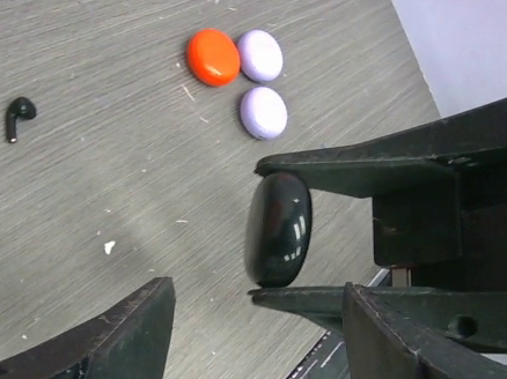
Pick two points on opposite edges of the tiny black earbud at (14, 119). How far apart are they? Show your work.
Actual size ≈ 2.6 cm
Edges: (5, 131), (30, 100)
Size in the image = √((30 − 5)² + (131 − 100)²) = 40 px
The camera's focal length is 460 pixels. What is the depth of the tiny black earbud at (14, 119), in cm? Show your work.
Depth = focal length × actual size ÷ size in the image = 460 × 2.6 ÷ 40 = 29.9 cm
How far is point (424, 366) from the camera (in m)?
0.078
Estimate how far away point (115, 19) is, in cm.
35.8
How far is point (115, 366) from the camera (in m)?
0.090
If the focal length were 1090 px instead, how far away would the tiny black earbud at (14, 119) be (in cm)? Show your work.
Depth = focal length × actual size ÷ size in the image = 1090 × 2.6 ÷ 40 = 70.8 cm
